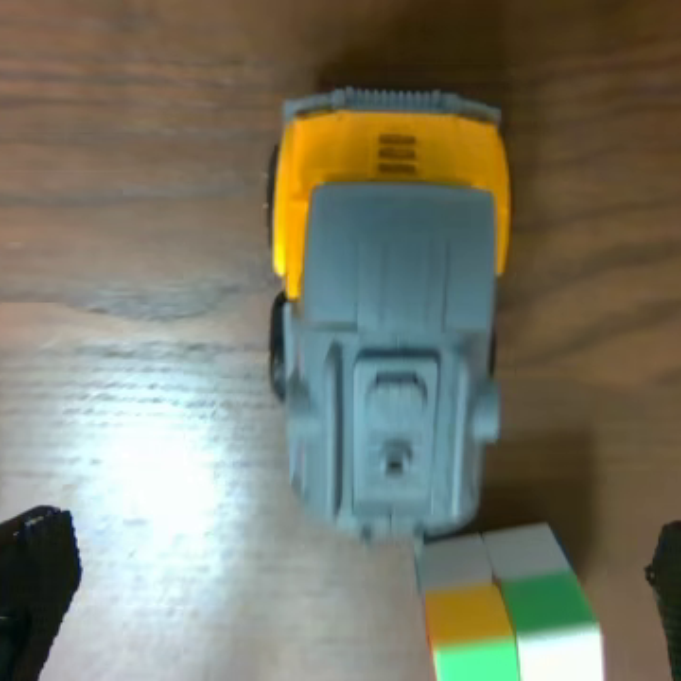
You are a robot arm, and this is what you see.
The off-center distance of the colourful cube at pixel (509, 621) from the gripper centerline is four centimetres to the right.
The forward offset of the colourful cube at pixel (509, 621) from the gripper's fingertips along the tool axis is six centimetres.
